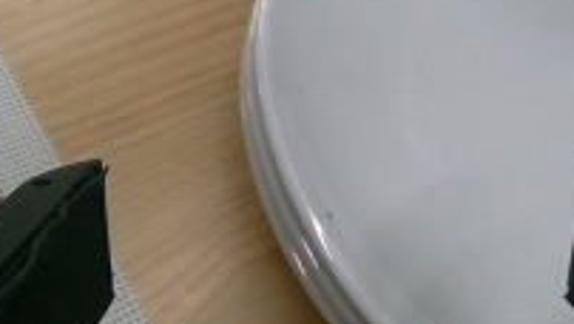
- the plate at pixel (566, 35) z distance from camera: 19.4 cm
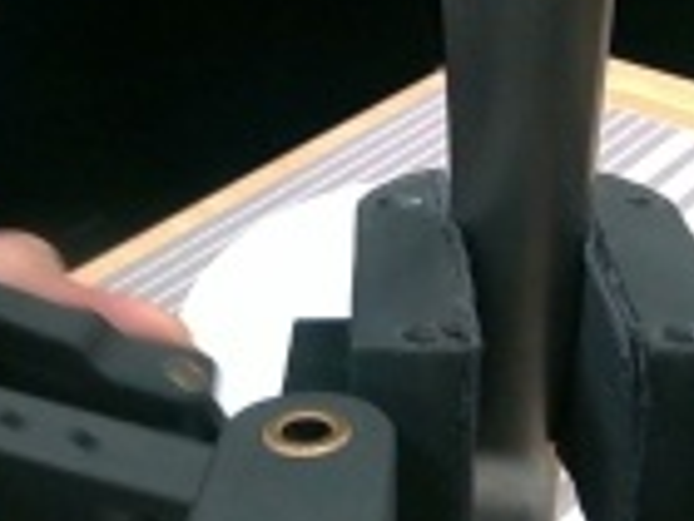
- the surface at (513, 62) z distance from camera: 7.0 cm
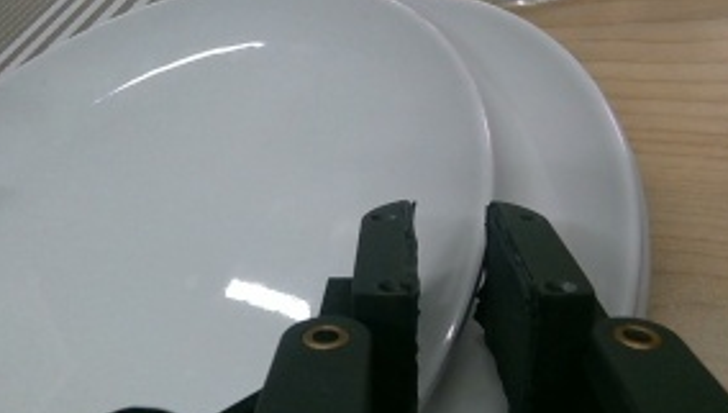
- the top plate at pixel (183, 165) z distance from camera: 18.3 cm
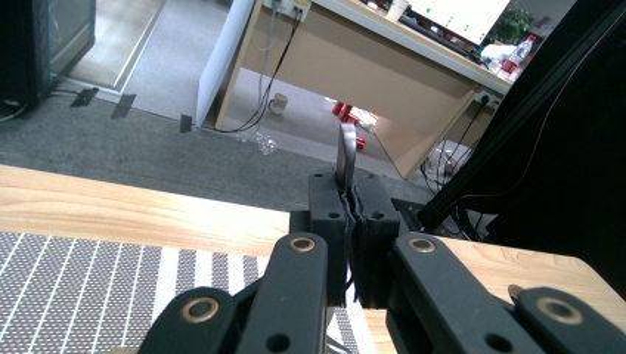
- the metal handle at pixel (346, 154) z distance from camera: 9.5 cm
